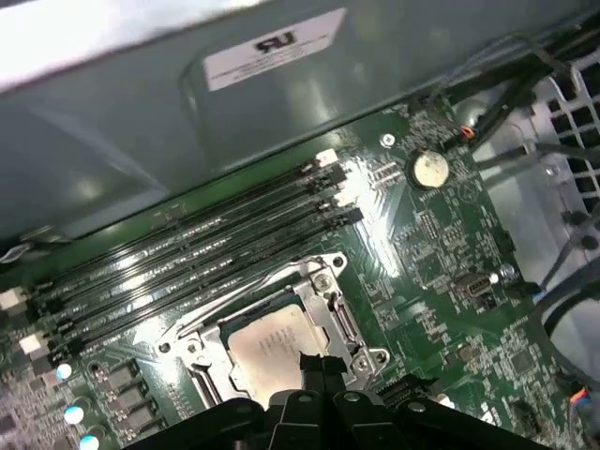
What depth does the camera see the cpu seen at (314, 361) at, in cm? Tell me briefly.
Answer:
Approximately 15.2 centimeters.
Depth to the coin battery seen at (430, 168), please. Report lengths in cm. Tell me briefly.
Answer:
The depth is 19.8 centimeters.
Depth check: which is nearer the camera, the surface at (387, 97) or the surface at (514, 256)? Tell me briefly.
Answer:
The surface at (387, 97), it seems.
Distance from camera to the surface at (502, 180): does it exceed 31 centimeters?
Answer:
No.
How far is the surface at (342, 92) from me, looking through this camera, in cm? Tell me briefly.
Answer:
I'd estimate 13.5 centimeters.
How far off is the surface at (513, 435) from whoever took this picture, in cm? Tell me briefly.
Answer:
About 9.4 centimeters.
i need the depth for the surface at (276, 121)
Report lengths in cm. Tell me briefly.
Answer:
Roughly 13.4 centimeters.
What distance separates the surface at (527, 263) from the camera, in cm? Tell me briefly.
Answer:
That's 23.0 centimeters.
